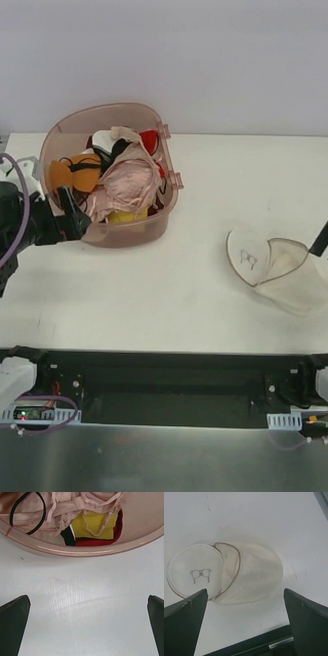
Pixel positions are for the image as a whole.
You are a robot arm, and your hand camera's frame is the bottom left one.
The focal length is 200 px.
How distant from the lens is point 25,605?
0.14 meters

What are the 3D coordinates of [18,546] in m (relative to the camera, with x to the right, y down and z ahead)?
(-0.121, -0.052, 0.386)

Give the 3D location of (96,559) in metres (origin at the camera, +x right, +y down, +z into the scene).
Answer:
(0.032, -0.031, 0.436)

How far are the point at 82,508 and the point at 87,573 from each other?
158 millimetres

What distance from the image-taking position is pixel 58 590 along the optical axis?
402mm

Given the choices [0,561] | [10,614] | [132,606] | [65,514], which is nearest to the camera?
[10,614]

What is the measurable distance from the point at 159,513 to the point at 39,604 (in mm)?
274

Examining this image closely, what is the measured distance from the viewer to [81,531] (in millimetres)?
355

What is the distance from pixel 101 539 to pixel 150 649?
11.05 inches

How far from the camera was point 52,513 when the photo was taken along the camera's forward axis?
0.947 feet

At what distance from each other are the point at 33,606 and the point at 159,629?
0.978ft

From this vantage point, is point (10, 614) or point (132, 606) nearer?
point (10, 614)

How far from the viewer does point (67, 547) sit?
25.1 centimetres

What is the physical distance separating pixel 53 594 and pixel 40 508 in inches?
6.82

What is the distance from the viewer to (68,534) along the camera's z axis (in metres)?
0.31

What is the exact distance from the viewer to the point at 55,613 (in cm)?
39.6

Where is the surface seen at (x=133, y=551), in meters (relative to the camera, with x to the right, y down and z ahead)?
(0.120, -0.053, 0.467)

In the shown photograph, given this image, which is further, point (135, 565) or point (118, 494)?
point (135, 565)

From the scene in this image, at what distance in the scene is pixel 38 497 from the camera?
0.29m

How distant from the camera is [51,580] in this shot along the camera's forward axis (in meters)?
0.40

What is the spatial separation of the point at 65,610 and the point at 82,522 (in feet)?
0.57

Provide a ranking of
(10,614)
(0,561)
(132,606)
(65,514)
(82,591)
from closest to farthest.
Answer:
(10,614)
(65,514)
(0,561)
(82,591)
(132,606)
